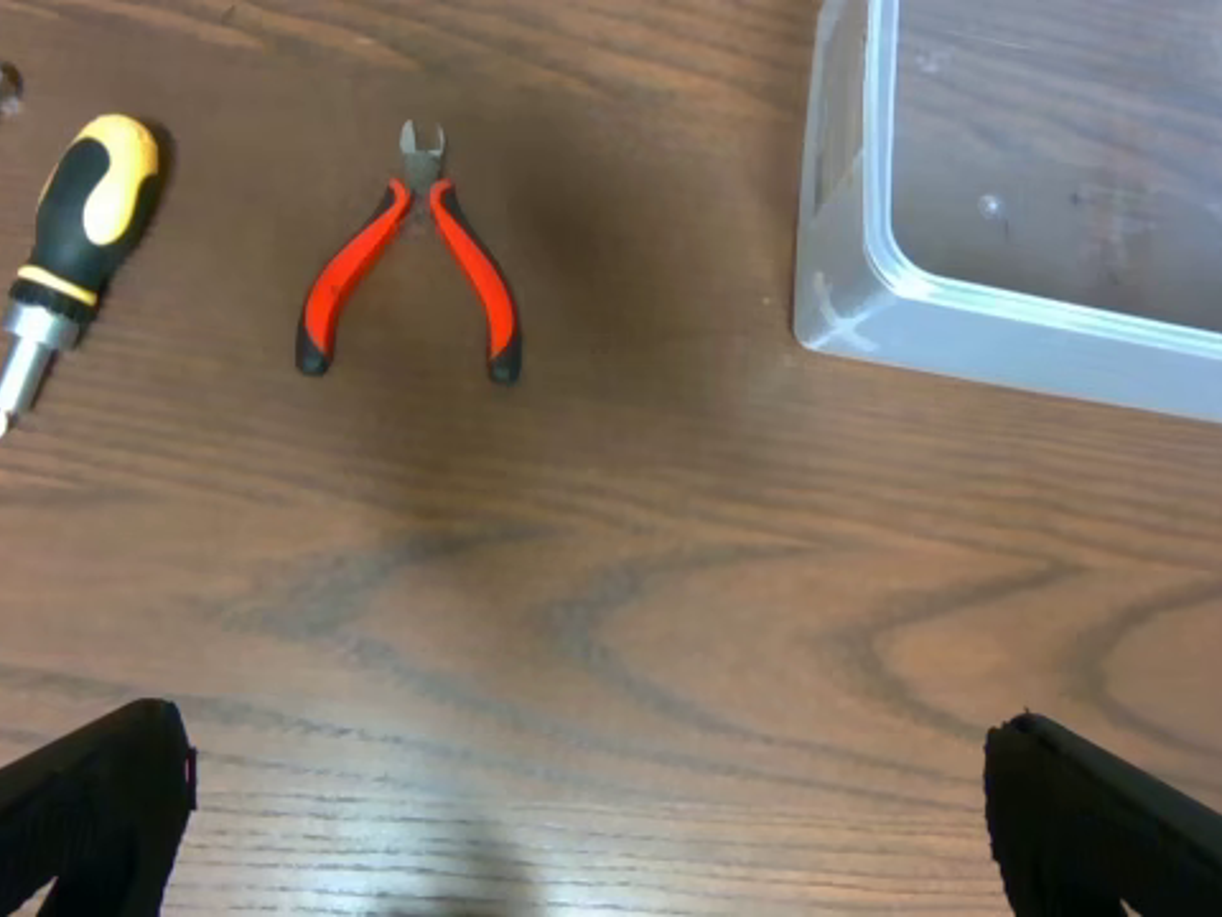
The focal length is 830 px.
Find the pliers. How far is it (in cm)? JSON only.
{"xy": [352, 263], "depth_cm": 30.7}
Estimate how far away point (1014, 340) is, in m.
0.273
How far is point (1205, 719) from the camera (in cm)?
33.2
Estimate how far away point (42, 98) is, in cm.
31.0
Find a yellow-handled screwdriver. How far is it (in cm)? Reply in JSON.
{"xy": [98, 194], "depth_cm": 27.9}
